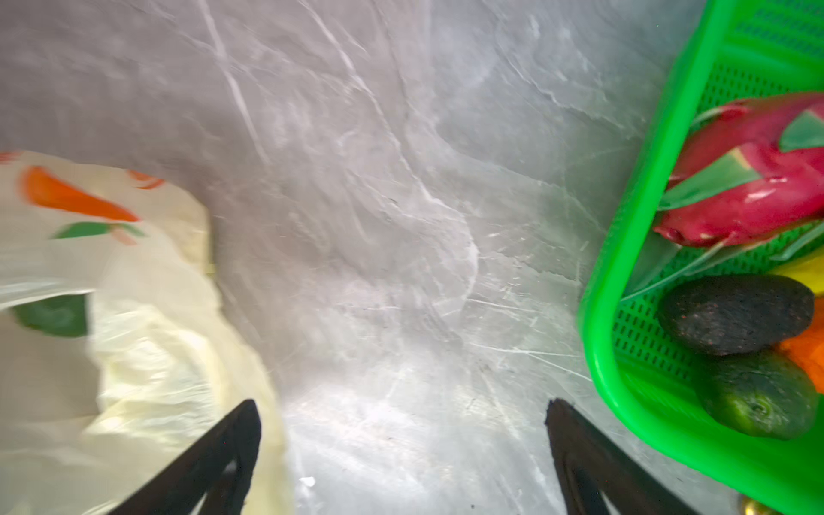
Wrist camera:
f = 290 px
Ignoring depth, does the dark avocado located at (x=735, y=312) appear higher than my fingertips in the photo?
yes

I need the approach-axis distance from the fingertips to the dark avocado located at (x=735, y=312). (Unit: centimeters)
about 10.1 centimeters

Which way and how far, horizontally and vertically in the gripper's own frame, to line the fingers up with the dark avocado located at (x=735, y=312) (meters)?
right: 0.240 meters / down: 0.044 meters

